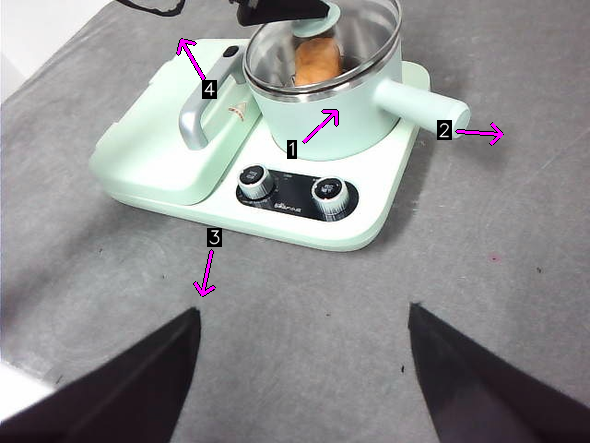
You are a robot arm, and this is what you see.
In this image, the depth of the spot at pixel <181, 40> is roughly 79.2 cm.
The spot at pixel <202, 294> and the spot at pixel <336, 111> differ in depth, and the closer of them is the spot at pixel <336, 111>.
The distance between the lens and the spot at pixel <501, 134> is 46.4 cm.
